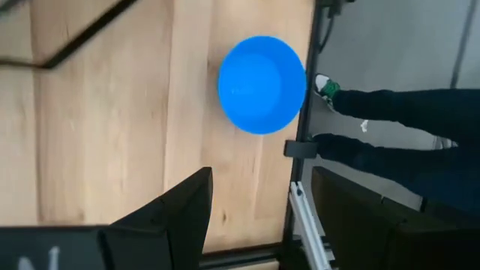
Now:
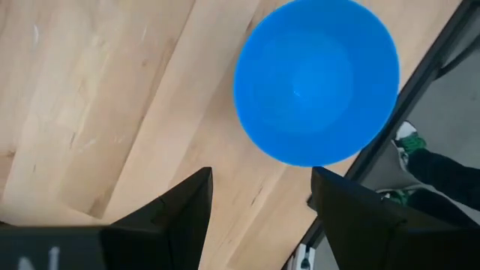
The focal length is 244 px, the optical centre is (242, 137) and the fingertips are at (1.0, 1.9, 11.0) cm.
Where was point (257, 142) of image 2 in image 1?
[246, 128]
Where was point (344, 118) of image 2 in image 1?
[282, 96]
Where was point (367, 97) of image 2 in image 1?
[290, 80]
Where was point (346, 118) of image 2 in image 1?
[284, 96]
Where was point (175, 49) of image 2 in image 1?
[168, 94]
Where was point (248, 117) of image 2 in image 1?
[233, 116]
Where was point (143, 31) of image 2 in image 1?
[145, 92]
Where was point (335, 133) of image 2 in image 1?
[282, 107]
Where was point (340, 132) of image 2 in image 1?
[284, 105]
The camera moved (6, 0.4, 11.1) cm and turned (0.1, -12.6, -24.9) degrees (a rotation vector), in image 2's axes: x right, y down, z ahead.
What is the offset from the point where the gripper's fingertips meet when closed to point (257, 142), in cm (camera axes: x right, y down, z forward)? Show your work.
Same point in image 1: (246, 128)
Lens distortion: small
Without the rotation = (246, 128) rotated by (-0.1, 12.6, 24.9) degrees = (303, 143)
Shift in x = 303 - 257 = 46 px
Pixels from centre = 303 - 242 = 61 px
Depth = (focal length * move right - pixels from centre * move ahead) / shift = (244 * 6 - 61 * 11.1) / 46 = (1464 - 677.1) / 46 = 786.9 / 46 = 17.1 cm
Right of the camera = (x - centre x) * depth / focal length = (257 - 242) * 17.1 / 244 = 1.1 cm
Down from the camera = (y - centre y) * depth / focal length = (142 - 137) * 17.1 / 244 = 0.4 cm
From the fingertips = (right, down, depth) - fingertips = (1.1, 0.4, 17.1) - (1.0, 1.9, 11.0) = (0.1, -1.5, 6.1) cm
Between the fingers? no
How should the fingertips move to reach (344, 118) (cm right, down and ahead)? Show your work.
Same point in image 1: (282, 96)
Lens distortion: small
Without the rotation = (282, 96) rotated by (-0.1, 12.6, 24.9) degrees = (353, 128)
Shift in y = 128 - 118 = 10 px
Pixels from centre = 128 - 137 = -9 px
Depth = (focal length * move down - pixels from centre * move ahead) / shift = (244 * 0.4 - (-9) * 11.1) / 10 = (97.6 - (-99.9)) / 10 = 197.5 / 10 = 19.8 cm
Right of the camera = (x - centre x) * depth / focal length = (344 - 242) * 19.8 / 244 = 8.3 cm
Down from the camera = (y - centre y) * depth / focal length = (118 - 137) * 19.8 / 244 = -1.5 cm
From the fingertips = (right, down, depth) - fingertips = (8.3, -1.5, 19.8) - (1.0, 1.9, 11.0) = (7.3, -3.4, 8.8) cm
Between the fingers? no
